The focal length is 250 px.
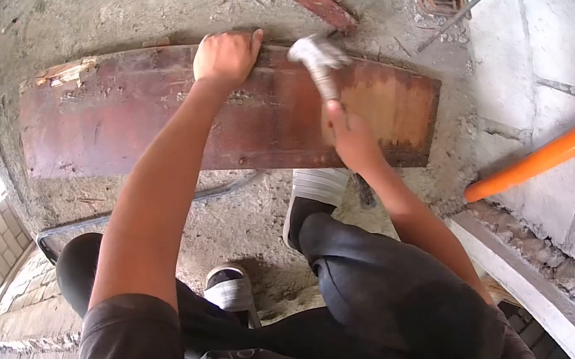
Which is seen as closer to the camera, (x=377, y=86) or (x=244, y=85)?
(x=244, y=85)

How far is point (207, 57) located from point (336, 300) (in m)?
0.383

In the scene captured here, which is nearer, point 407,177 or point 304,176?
point 304,176

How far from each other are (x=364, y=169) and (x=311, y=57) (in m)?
0.181

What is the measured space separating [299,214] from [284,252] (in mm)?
144

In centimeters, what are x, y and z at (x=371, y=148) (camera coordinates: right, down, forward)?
(12.4, -4.6, 36.1)

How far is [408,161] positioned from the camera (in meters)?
0.565

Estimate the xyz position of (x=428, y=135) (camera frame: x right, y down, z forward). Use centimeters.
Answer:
(33.5, -10.8, 53.2)

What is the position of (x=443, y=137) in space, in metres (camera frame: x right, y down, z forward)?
(0.439, -0.122, 0.615)

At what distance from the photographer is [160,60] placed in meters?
0.356

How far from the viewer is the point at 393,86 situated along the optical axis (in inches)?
18.43

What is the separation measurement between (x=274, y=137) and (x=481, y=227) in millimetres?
667

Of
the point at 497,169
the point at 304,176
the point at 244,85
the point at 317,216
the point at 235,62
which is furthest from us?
the point at 497,169

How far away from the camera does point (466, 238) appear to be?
0.624 m

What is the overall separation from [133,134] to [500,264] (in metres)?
0.925

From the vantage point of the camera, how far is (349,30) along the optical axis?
0.423 m

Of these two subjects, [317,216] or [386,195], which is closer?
[386,195]

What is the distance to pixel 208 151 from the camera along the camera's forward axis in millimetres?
428

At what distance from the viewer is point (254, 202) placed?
0.564 meters

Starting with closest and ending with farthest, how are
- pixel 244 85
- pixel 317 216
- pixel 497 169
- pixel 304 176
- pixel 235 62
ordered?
1. pixel 235 62
2. pixel 244 85
3. pixel 317 216
4. pixel 304 176
5. pixel 497 169

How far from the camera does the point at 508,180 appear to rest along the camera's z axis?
57.2cm

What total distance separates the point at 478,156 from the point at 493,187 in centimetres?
11.8

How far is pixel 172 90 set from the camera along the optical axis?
1.240 feet
